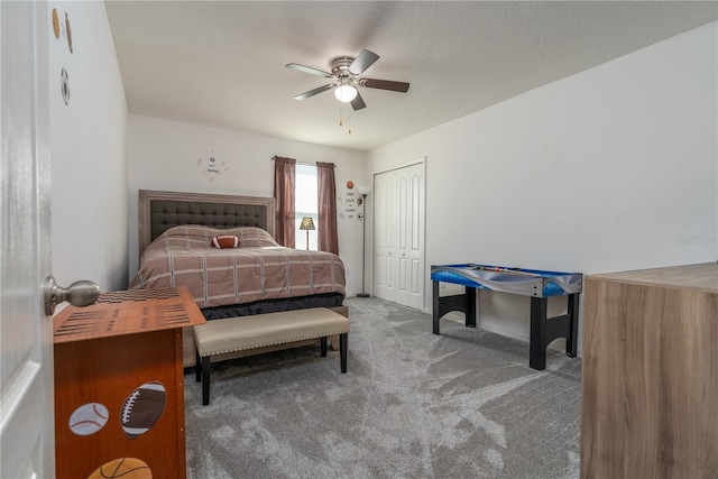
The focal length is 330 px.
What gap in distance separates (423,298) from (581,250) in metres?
2.06

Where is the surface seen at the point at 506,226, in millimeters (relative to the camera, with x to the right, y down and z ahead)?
(1554, -142, 3527)

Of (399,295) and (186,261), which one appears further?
(399,295)

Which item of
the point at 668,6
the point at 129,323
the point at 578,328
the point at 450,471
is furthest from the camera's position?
the point at 578,328

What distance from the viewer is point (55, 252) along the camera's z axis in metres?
1.15

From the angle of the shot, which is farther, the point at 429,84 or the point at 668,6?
the point at 429,84

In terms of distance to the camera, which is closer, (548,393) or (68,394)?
(68,394)

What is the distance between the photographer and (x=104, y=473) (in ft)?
3.63

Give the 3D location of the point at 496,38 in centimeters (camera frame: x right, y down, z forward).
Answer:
(98, -143, 239)

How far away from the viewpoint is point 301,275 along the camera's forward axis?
2959 mm

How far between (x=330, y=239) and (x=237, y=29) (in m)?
3.30

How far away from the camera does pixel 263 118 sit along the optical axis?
13.3 feet

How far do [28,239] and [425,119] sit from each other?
4.08m

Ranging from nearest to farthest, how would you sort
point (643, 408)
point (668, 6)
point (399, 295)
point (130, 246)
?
point (643, 408) → point (668, 6) → point (130, 246) → point (399, 295)

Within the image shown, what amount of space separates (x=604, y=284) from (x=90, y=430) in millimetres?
1714

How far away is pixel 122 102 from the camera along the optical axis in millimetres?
3266

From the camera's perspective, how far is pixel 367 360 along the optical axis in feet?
9.11

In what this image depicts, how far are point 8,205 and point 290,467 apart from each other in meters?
1.57

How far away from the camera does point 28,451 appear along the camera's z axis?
0.46m

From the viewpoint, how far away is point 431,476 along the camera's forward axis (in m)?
1.49

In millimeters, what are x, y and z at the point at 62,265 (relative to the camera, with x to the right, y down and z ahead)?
(-1099, 96, 1240)

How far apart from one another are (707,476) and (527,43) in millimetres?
2609

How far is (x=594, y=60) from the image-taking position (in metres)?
2.68
